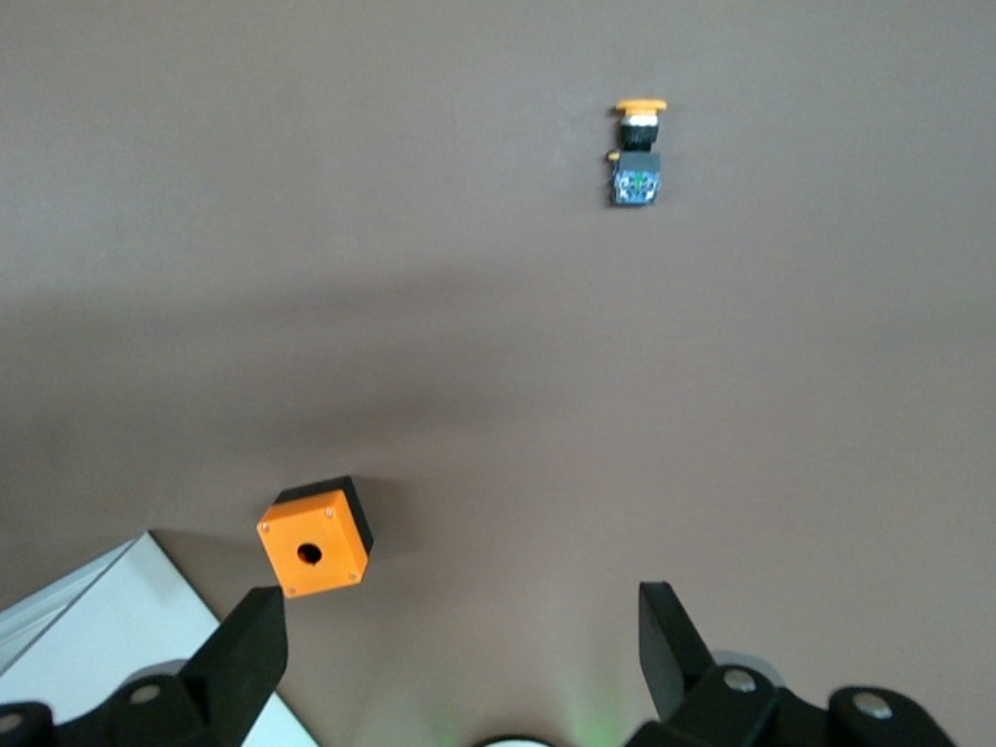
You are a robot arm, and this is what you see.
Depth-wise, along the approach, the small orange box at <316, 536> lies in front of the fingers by 13.5 in.
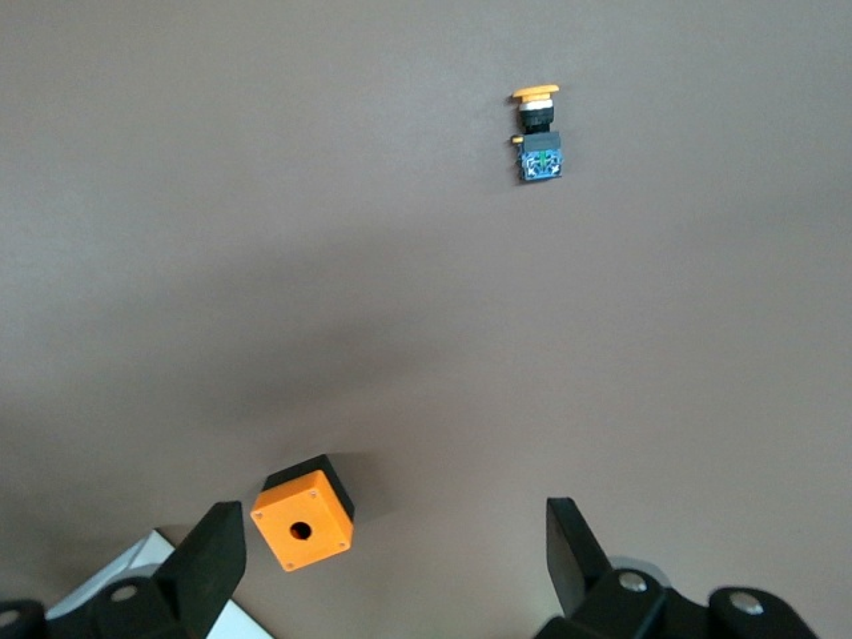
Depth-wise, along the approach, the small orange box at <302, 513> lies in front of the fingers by 12.4 in.
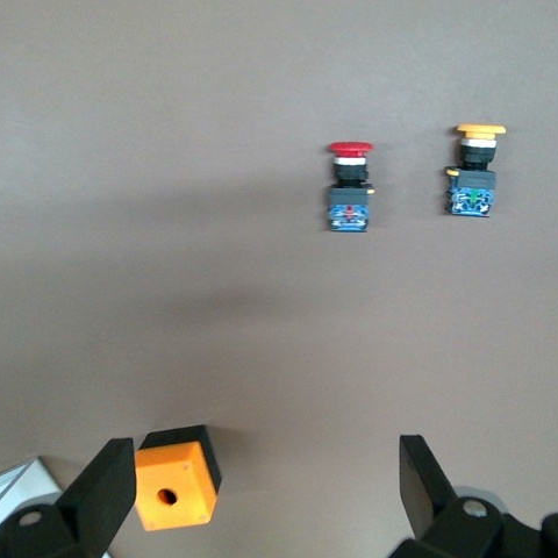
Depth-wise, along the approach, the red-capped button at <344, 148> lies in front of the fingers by 9.4 in.
